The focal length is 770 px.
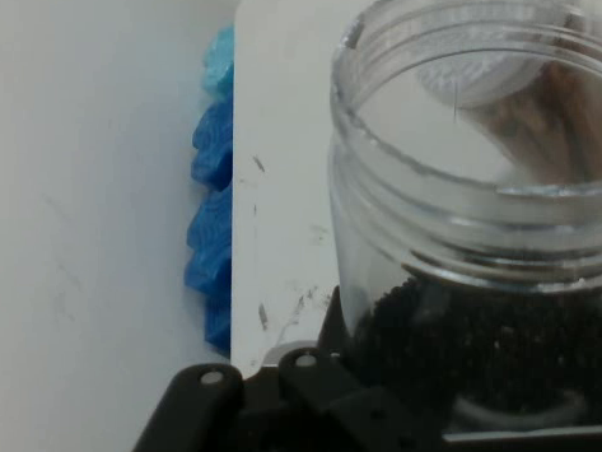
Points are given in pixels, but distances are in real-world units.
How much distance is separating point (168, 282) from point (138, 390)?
0.399 feet

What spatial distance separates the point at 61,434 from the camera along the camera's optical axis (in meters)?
0.566

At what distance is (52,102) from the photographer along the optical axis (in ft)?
2.429

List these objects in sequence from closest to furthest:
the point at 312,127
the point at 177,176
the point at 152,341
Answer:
the point at 312,127 → the point at 152,341 → the point at 177,176

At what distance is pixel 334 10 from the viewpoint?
0.646 metres

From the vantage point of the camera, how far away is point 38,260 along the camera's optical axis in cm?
63.6

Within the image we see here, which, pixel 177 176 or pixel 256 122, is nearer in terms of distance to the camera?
pixel 256 122

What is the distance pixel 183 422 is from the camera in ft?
0.417

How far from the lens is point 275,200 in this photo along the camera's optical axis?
1.862 ft

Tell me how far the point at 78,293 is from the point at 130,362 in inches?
2.79

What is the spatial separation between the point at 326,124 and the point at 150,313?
0.246 metres

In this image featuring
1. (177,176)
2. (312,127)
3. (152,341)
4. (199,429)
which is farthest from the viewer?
(177,176)

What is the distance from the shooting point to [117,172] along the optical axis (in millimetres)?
753

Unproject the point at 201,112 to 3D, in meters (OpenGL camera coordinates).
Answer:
(-0.115, 0.132, -0.906)

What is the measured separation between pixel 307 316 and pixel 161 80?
1.616 ft

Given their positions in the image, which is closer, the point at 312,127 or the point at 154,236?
the point at 312,127

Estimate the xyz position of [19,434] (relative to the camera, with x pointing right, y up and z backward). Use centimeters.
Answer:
(-19.3, -14.4, -54.6)

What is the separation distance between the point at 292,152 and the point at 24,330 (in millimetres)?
240

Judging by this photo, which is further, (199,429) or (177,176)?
(177,176)

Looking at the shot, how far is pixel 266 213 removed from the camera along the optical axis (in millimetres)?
568

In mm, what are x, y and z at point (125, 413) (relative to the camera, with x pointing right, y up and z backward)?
(-136, -146, -612)

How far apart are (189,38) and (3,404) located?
56.0 cm

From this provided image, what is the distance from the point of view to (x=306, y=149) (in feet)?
1.875
